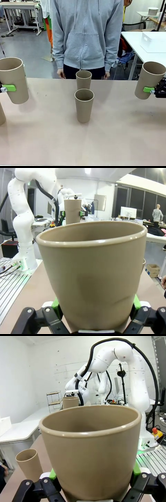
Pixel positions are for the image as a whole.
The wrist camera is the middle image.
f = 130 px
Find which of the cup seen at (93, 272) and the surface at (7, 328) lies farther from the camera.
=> the surface at (7, 328)
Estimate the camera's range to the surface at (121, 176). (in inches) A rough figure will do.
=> roughly 186 inches
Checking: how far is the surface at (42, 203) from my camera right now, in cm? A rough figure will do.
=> roughly 603 centimetres
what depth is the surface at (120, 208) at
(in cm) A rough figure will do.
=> roughly 616 centimetres
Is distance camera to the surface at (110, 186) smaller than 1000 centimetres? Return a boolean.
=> true
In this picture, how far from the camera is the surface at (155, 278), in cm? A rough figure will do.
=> roughly 214 centimetres
